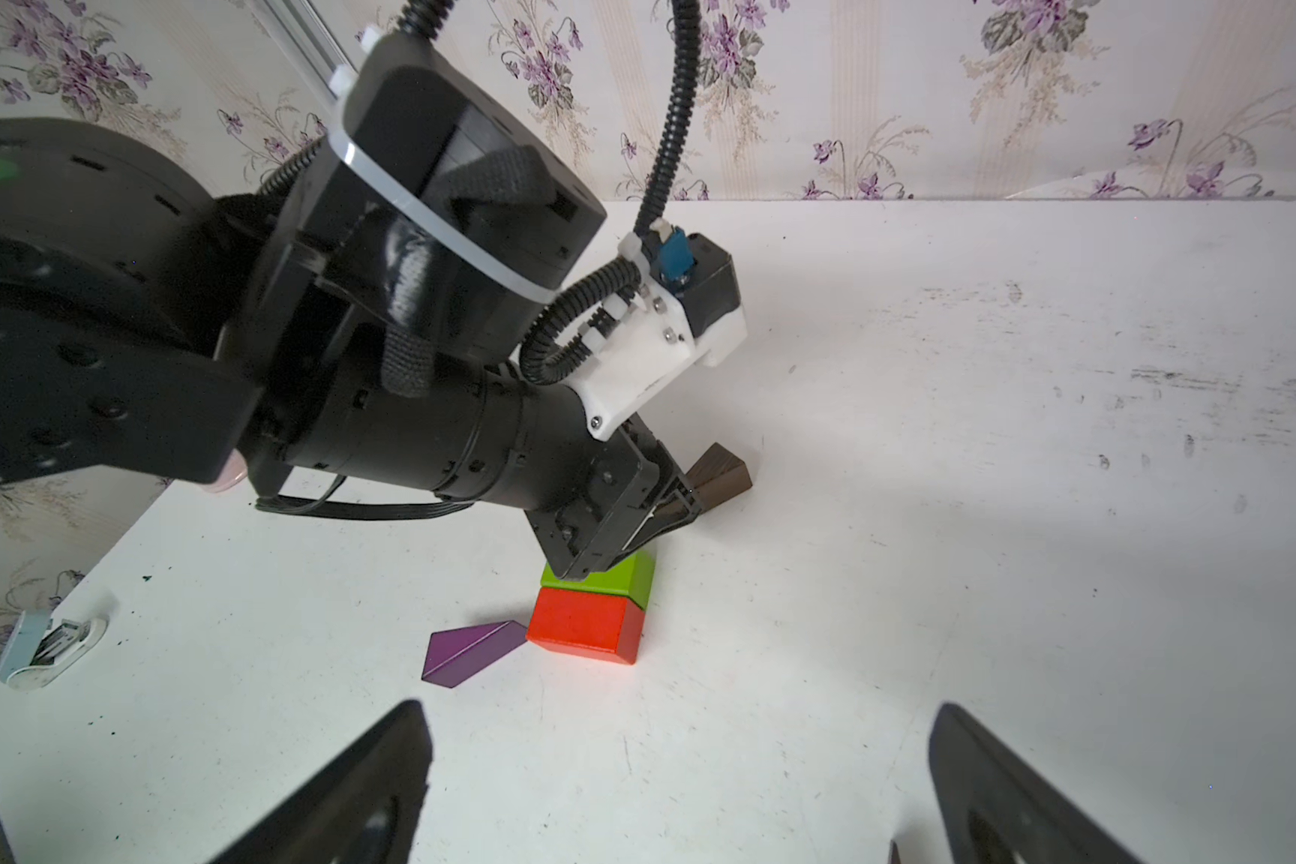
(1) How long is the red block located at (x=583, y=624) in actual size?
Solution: roughly 64 mm
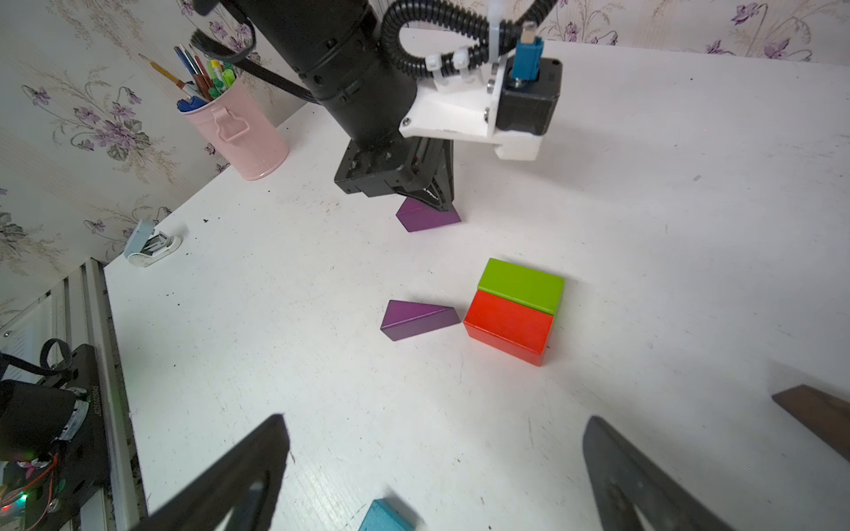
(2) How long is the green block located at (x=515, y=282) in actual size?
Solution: roughly 59 mm
